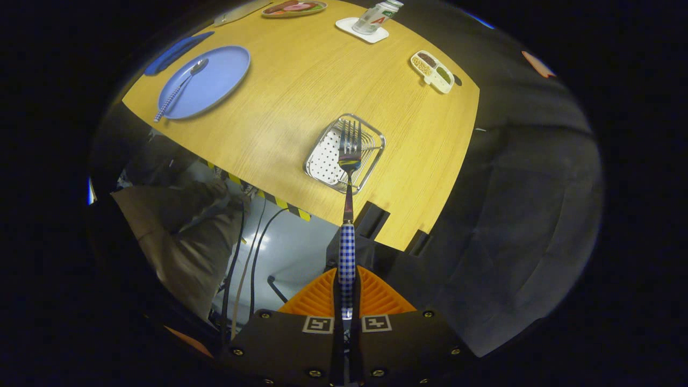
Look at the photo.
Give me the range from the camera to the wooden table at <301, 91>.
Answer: approx. 25 cm
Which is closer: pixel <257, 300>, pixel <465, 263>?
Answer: pixel <465, 263>
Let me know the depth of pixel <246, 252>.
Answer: approx. 105 cm
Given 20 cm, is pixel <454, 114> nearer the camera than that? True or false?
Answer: false
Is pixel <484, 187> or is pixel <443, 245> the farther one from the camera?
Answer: pixel <443, 245>
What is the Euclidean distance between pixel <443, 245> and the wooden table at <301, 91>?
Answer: approx. 80 cm
